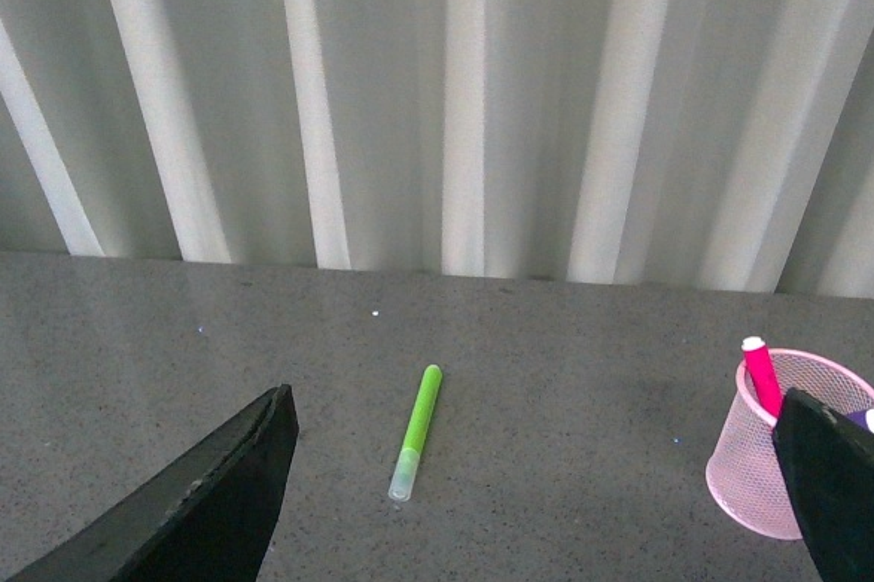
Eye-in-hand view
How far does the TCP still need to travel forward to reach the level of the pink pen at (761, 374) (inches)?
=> 8.2 inches
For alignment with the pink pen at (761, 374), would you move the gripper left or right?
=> Right
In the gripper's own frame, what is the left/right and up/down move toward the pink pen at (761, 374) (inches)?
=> Right 6.6 inches and down 6.2 inches
